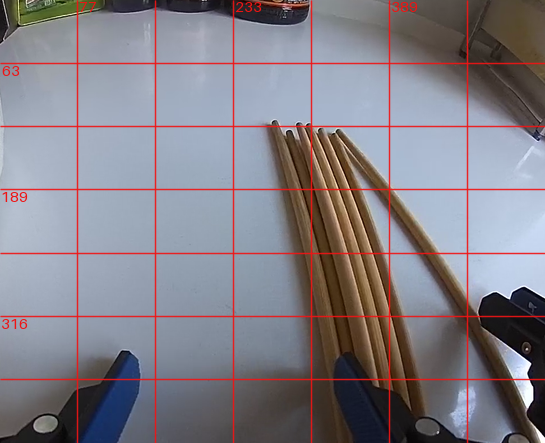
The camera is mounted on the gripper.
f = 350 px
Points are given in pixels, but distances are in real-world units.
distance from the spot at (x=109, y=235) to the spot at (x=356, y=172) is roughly 5.6 in
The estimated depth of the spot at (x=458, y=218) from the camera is 7.9 in.
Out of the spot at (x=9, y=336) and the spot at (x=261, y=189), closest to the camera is the spot at (x=9, y=336).
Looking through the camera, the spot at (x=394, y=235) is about 7.1 in away.
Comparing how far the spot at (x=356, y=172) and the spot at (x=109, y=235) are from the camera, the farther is the spot at (x=356, y=172).
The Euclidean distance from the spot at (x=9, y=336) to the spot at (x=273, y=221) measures 5.3 in.
